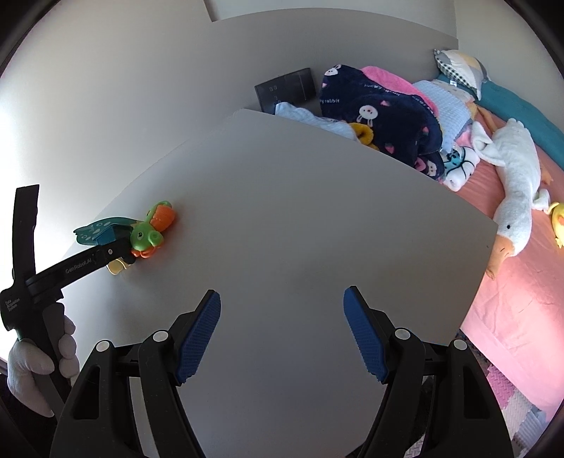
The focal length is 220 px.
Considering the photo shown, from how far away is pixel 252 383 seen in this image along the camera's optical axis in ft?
0.414

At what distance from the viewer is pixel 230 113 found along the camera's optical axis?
39.9 centimetres

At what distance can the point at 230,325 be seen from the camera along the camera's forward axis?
6.11 inches

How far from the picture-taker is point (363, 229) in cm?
17.8

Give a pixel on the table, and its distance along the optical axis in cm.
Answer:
(317, 229), 18.9 cm

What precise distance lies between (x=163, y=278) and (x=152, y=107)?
1.036 ft

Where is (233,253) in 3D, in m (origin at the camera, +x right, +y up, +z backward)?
(-0.044, -0.015, -0.193)

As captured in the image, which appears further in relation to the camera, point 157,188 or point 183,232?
point 157,188

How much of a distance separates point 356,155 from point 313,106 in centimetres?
37.4

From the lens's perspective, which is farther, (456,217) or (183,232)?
(183,232)

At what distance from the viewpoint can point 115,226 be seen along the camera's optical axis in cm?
19.2

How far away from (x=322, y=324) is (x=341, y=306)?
1.9 cm

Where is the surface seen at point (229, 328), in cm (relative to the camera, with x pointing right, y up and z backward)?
(-4.1, -7.1, -15.4)

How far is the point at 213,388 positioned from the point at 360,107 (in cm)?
50.1

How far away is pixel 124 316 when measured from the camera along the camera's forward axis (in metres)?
0.176

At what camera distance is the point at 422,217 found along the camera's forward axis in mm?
170

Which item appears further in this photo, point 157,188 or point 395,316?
point 157,188

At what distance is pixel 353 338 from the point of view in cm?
13.1
